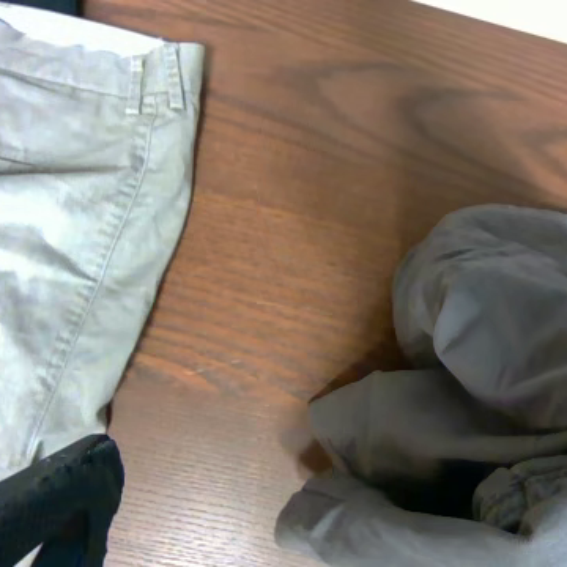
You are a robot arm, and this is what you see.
- How far in front of the end effector tip, along its axis, is the grey shorts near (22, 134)?
- About 11.3 inches.
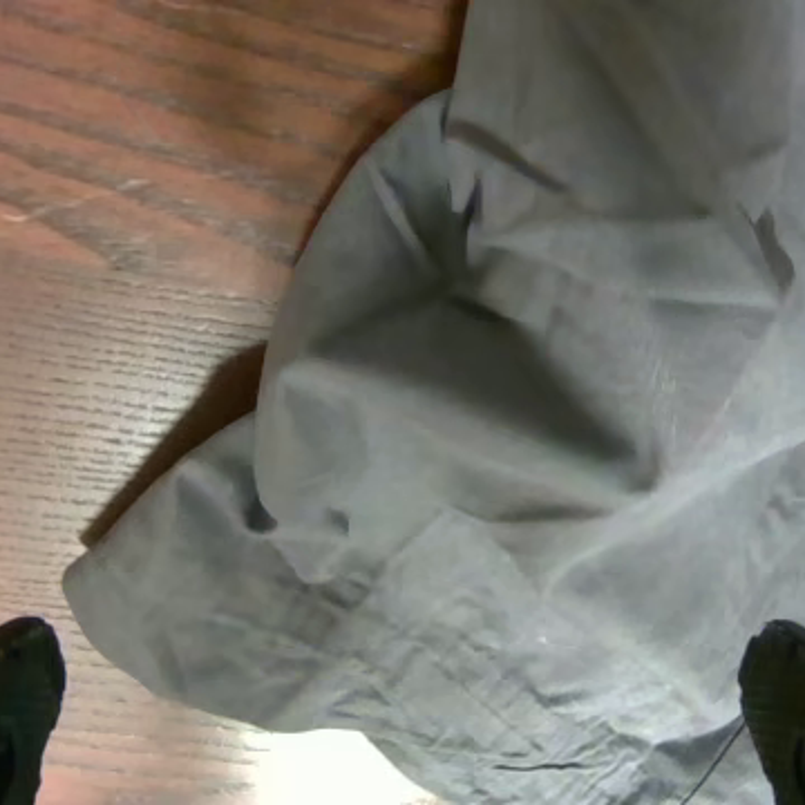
- How far in front of the end effector tip, along its axis, is the grey cloth near (463, 562)?
- About 4.4 inches.
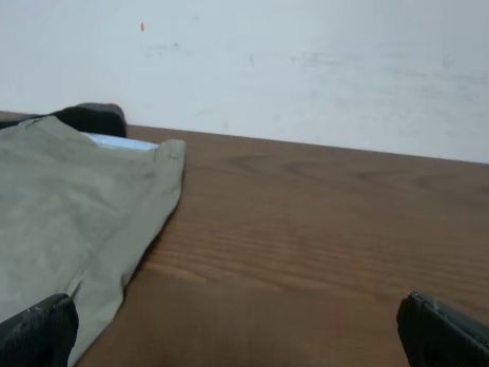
- How far in front of the end effector tip, along its axis, is the grey cloth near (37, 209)?
- About 8.2 inches.
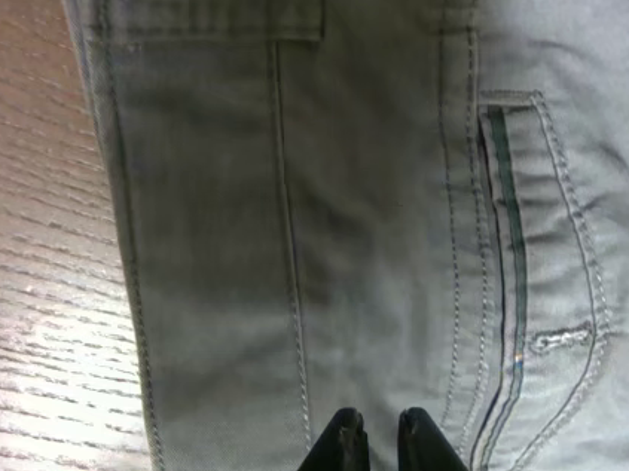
- How far in front of the end effector tip, along its axis, is the grey cloth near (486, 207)?
- About 2.0 inches.
